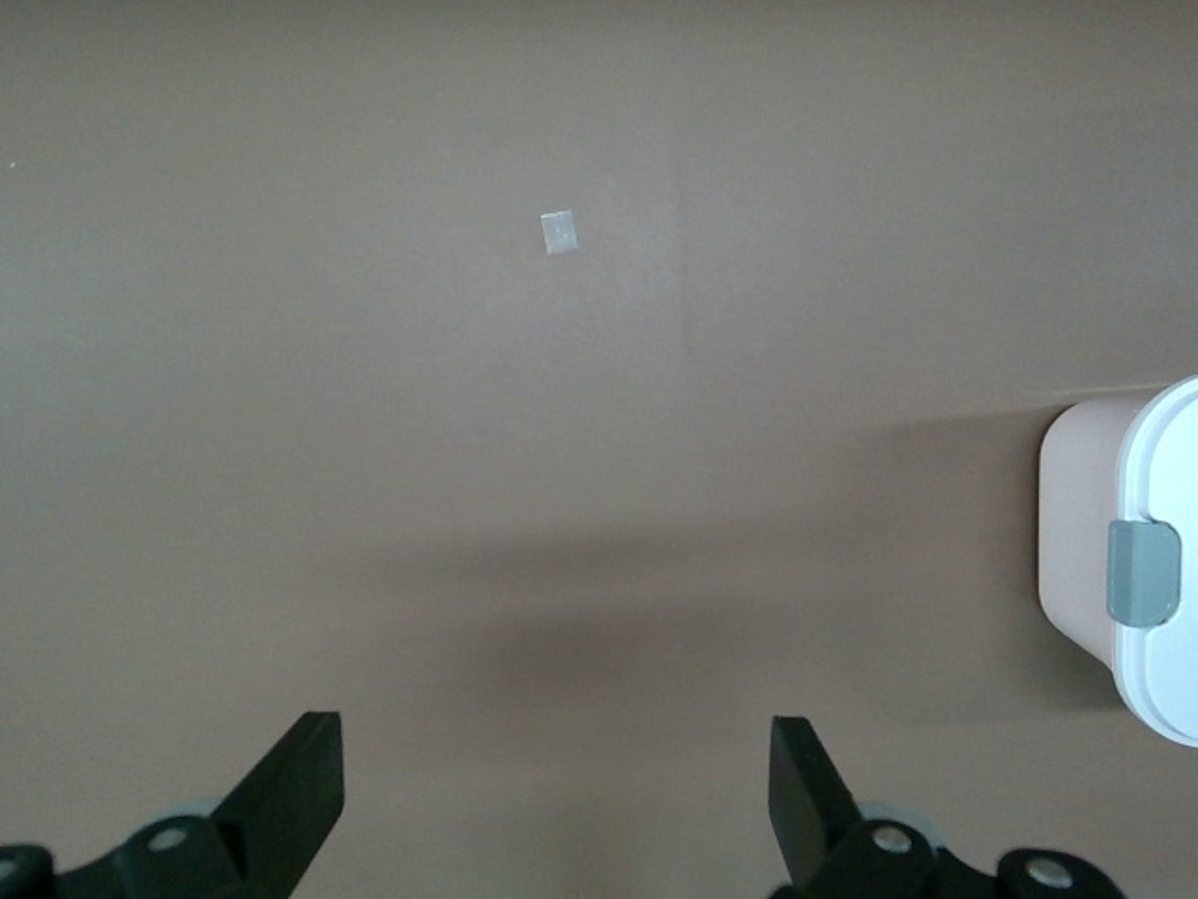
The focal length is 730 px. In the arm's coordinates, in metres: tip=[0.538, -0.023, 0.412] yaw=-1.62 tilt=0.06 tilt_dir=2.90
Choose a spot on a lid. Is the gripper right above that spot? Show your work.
Lid: at (1154, 534)
Spot straight below the gripper: (597, 462)
Offset right in the image ≈ 0.332 m
Offset up in the image ≈ -0.028 m
Image right, in the arm's axes = (cos(yaw), sin(yaw)) = (cos(-1.62), sin(-1.62)) = (-0.049, -0.999)
Image up, in the arm's axes = (-sin(yaw), cos(yaw)) = (0.999, -0.049)
Move = offset right × image right + offset up × image up = 0.332 × (-0.049, -0.999) + (-0.028) × (0.999, -0.049) = (-0.044, -0.330) m
New position = tip + move = (0.538, -0.023) + (-0.044, -0.330) = (0.494, -0.353) m
Length of the move = √((-0.044)² + (-0.330)²) = 0.333 m
Lined up (within 0.02 m)? 0.333 ≥ 0.02, so no
